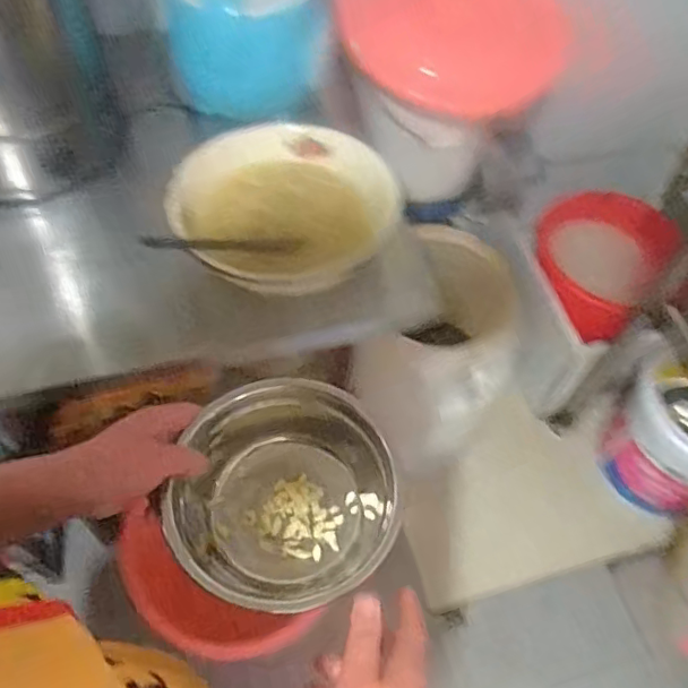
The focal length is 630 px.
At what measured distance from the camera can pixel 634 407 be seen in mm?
1434

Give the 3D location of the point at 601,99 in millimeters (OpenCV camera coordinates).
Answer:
(642, -611, 1575)

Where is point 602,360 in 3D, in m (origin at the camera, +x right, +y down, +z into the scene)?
(0.600, 0.038, 1.466)

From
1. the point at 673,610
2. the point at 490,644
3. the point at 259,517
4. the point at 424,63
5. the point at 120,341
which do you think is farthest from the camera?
the point at 490,644

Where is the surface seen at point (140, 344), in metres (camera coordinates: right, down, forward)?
(-0.258, 0.001, 0.802)

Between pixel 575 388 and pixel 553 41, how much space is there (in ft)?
2.598

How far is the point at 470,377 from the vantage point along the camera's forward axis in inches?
52.29

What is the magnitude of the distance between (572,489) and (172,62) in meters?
1.273

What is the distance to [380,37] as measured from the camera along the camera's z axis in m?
0.964

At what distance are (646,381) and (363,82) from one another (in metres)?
0.906

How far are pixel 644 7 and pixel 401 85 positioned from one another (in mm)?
800

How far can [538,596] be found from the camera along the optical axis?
1.530 meters

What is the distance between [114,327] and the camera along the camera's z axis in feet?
2.581

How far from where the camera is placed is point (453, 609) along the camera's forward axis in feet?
5.281

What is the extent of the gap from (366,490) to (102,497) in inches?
9.29

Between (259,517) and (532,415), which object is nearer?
(259,517)

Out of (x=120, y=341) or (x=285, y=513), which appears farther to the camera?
(x=120, y=341)

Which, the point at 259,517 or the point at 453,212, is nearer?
the point at 259,517

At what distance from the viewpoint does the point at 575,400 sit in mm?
1525

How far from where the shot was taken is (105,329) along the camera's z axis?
0.786 meters

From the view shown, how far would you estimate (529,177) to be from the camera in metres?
1.658

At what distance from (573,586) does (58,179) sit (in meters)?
1.382

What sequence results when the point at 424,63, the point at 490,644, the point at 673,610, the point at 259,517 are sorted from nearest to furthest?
the point at 259,517, the point at 424,63, the point at 673,610, the point at 490,644
